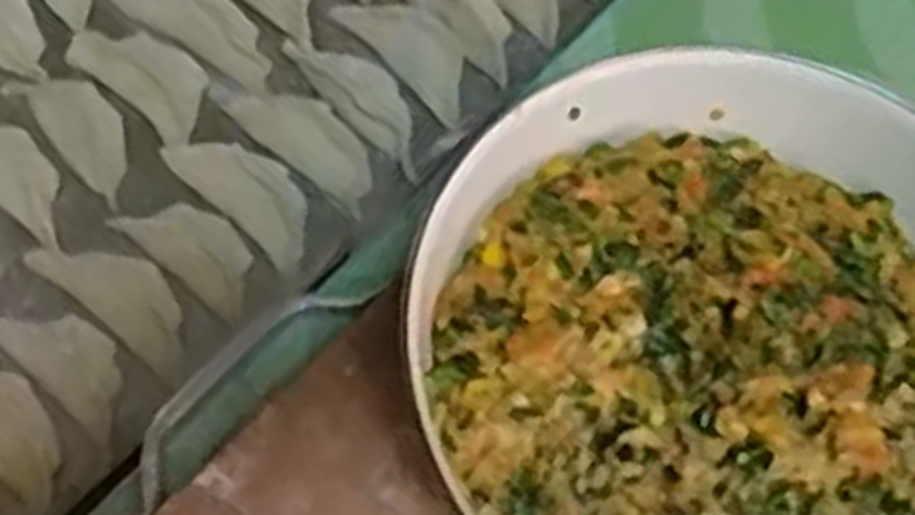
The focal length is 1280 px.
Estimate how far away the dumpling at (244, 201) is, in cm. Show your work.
Edges: (164, 147), (296, 269)
Real span ≈ 7.2 cm
Span in the image = sqrt((296 - 164)^2 + (269 - 147)^2) = 180 px
Distance from the camera = focal length * real span / span in the image = 1280 * 7.2 / 180 = 51.2 cm
